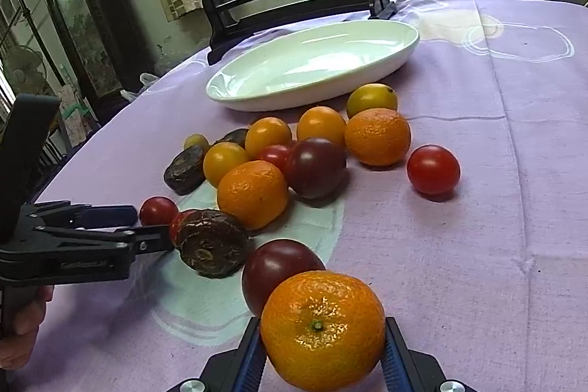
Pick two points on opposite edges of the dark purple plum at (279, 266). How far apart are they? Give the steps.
Real span ≈ 3.6 cm
Edge pixels: (242, 293), (307, 247)
Apparent span = √((307 - 242)² + (293 - 247)²) = 80 px
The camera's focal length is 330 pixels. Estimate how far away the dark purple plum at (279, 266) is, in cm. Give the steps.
Distance from the camera = focal length × real span / apparent span = 330 × 3.6 / 80 = 14.8 cm
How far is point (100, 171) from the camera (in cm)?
37.5
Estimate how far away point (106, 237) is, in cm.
15.8
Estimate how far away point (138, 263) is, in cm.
22.2
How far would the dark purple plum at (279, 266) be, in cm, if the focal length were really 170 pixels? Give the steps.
Distance from the camera = focal length × real span / apparent span = 170 × 3.6 / 80 = 7.7 cm
